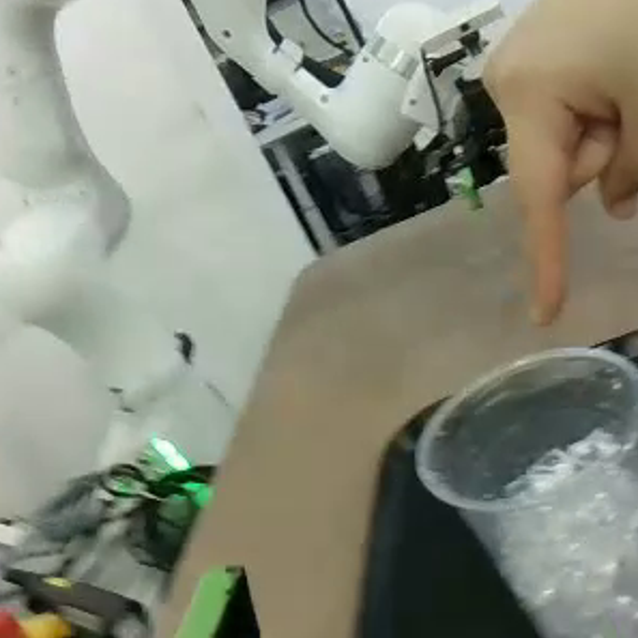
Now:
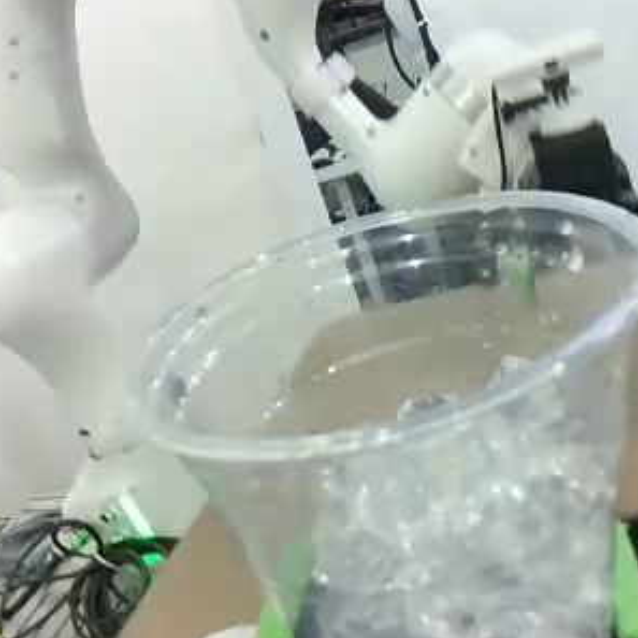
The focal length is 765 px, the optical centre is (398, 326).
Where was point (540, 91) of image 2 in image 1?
[459, 48]
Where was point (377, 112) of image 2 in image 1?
[326, 82]
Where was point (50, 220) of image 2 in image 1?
[64, 213]
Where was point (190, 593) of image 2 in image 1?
[247, 486]
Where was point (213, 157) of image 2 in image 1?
[161, 139]
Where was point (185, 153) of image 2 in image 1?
[135, 139]
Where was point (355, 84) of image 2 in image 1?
[305, 61]
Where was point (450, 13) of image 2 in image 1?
out of view
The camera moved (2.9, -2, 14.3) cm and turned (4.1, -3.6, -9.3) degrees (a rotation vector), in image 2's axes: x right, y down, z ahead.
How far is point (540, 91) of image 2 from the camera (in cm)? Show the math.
Match in image 1: (459, 48)
Lens distortion: too large to triangulate
Estimated depth ≈ 48.9 cm
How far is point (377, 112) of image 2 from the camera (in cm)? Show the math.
Match in image 1: (326, 82)
Lens distortion: too large to triangulate
Estimated depth ≈ 63.0 cm
